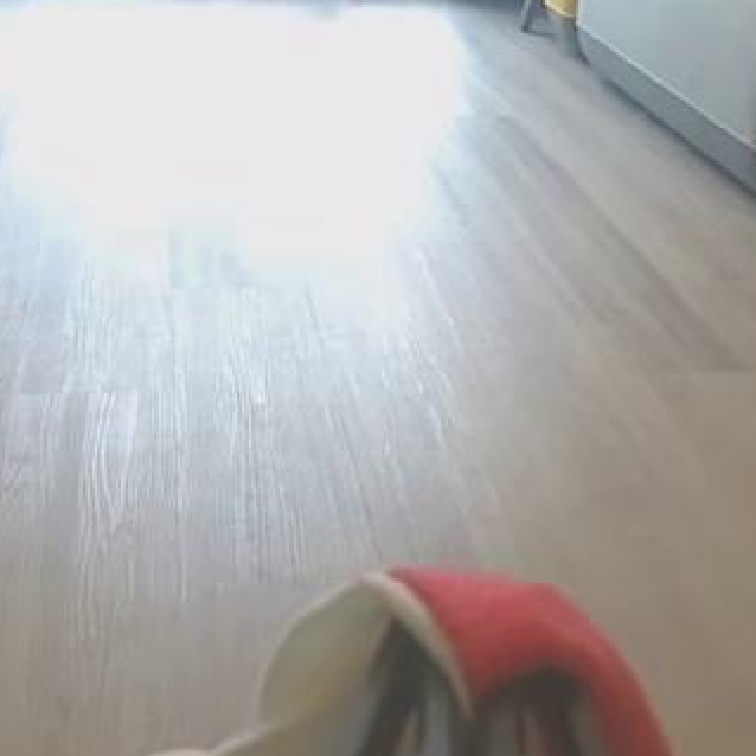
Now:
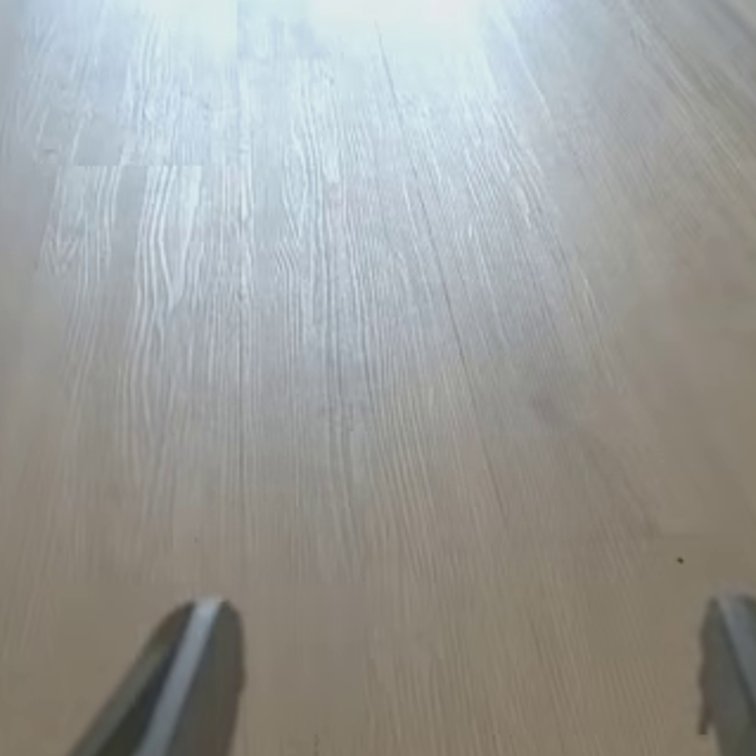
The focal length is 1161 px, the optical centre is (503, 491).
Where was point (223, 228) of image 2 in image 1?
[161, 451]
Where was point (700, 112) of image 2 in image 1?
[594, 330]
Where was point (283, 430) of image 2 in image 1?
[220, 643]
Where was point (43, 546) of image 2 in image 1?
out of view
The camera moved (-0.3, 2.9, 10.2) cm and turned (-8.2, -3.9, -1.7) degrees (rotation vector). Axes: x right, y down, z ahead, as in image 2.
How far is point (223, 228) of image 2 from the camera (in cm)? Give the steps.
Match in image 1: (161, 451)
Lens distortion: small
With the camera's turn undone = (161, 451) rotated by (8.2, 3.9, 1.7) degrees = (245, 276)
Shift in y = 276 − 228 = 48 px
Pixels from centre = 276 − 491 = -215 px
Depth = (focal length × move down − pixels from centre × move ahead) ÷ shift = (1161 × 2.9 − (-215) × 10.2) ÷ 48 = (3366.9 − (-2193)) ÷ 48 = 5559.9 ÷ 48 = 115.8 cm
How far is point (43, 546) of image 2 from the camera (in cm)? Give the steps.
Match in image 1: out of view, so can't triangulate
Depth by eye ≈ 79.0 cm
